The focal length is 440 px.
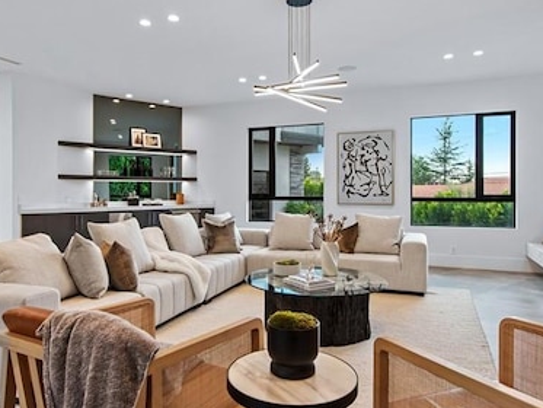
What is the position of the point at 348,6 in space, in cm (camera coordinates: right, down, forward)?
(67, -172, 371)

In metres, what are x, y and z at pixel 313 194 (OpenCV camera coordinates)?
(0.74, -0.18, 7.61)

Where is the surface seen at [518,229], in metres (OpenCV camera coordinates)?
(3.51, 0.35, 6.16)

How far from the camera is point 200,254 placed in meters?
5.07

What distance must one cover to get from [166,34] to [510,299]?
15.0 ft

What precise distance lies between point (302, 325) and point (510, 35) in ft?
14.3

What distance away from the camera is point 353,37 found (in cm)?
448

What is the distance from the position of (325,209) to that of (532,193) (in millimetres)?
3060

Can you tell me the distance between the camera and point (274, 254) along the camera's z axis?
17.3 feet

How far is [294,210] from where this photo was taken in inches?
306

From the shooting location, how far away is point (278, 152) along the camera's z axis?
7.94 metres

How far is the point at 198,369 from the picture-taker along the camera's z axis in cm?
155

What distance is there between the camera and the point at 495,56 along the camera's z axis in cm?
516

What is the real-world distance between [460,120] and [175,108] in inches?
204

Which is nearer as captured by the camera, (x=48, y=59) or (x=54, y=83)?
(x=48, y=59)

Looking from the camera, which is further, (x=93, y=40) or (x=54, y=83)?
(x=54, y=83)

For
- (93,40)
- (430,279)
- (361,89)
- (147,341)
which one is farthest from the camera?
(361,89)

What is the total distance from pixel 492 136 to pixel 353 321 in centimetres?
438

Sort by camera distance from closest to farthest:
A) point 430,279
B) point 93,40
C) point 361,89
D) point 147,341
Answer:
point 147,341 < point 93,40 < point 430,279 < point 361,89

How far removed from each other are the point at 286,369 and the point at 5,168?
5.81 meters

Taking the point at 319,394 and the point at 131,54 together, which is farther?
the point at 131,54

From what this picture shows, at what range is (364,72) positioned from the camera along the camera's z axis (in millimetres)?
5888

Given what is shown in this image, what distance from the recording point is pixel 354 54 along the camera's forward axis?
5.08 metres
